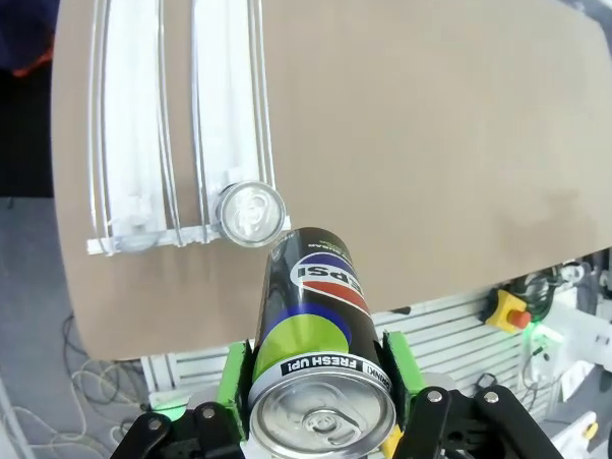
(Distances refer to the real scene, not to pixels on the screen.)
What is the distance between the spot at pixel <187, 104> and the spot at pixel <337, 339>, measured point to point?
37.4 cm.
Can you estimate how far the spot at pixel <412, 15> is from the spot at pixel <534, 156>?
32.9 cm.
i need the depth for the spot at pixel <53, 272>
114.7 cm.
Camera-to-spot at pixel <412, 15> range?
48.5 cm.
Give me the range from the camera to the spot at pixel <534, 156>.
57.3 cm.
